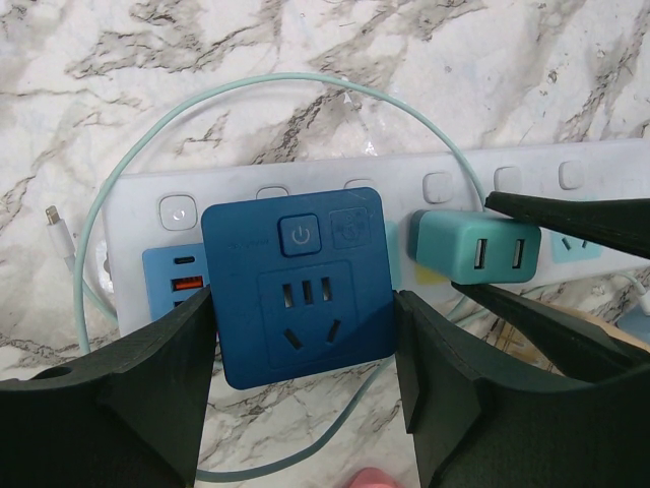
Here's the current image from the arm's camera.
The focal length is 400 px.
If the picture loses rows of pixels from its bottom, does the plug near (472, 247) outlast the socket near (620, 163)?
no

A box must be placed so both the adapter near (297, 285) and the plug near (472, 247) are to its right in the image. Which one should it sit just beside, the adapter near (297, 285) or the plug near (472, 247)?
the adapter

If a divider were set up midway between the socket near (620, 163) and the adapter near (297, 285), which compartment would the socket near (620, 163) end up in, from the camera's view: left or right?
right

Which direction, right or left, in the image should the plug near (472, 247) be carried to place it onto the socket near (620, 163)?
right

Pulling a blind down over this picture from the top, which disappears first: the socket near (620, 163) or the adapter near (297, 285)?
the socket

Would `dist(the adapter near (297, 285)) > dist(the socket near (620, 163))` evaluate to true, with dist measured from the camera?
no

